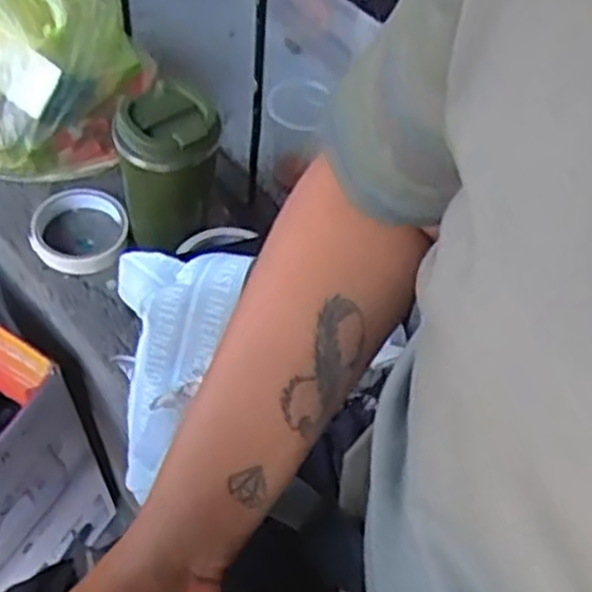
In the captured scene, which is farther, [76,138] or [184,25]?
[184,25]

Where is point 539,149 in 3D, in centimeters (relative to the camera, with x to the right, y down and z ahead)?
(5.5, -3.3, 19.7)

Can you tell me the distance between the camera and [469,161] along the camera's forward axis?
217 mm

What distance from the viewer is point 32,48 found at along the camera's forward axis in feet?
2.342

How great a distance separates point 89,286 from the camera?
729 millimetres

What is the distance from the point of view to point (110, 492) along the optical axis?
0.906 m

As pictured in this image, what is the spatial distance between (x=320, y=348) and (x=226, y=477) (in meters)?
0.074

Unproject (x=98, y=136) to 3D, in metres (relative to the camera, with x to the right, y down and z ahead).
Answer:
(-0.190, -0.150, 0.780)

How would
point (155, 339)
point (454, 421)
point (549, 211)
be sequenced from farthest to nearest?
point (155, 339) → point (454, 421) → point (549, 211)

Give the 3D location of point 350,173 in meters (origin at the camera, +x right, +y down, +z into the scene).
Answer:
(0.022, -0.050, 0.354)

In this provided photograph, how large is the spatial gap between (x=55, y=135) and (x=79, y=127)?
0.086ft

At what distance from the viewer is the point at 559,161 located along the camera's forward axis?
0.192 meters

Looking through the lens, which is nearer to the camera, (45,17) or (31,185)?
(45,17)

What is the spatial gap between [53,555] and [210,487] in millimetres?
592

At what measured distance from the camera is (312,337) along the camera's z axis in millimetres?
378

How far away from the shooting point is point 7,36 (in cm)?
70.7

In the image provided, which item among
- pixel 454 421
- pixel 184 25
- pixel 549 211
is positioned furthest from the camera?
pixel 184 25

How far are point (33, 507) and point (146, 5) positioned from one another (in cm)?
57.9

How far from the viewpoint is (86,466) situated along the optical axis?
0.839m

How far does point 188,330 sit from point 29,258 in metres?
0.201

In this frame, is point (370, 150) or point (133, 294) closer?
point (370, 150)

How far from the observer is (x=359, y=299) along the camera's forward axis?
390 millimetres
